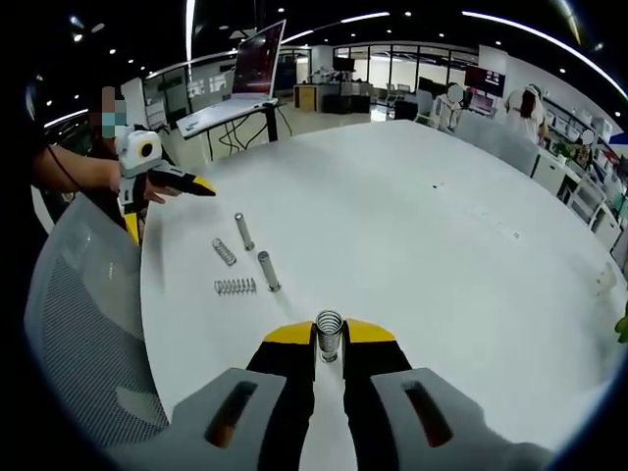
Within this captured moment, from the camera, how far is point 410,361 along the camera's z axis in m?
0.17

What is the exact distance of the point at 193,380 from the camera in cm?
14.5

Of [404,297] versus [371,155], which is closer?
[404,297]

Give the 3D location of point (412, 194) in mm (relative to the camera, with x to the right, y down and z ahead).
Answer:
(181, -78, 385)

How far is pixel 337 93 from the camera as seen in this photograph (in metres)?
4.20

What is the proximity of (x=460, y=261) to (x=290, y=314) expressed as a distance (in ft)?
0.81

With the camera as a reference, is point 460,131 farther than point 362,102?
No

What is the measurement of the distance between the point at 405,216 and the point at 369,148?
0.33 meters

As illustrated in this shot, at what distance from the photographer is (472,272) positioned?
0.784 feet

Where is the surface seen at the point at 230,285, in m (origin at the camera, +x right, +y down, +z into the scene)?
(-0.115, 0.064, 0.237)

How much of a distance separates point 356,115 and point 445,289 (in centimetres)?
500.0

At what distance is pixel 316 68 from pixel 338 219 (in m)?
6.03

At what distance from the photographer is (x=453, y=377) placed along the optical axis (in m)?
0.14

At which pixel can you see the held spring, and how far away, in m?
(331, 329), 0.115 m

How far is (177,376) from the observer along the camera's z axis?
14.4cm

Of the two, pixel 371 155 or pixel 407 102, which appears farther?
pixel 407 102

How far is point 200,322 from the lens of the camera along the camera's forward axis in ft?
0.65

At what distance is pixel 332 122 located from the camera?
12.215 ft
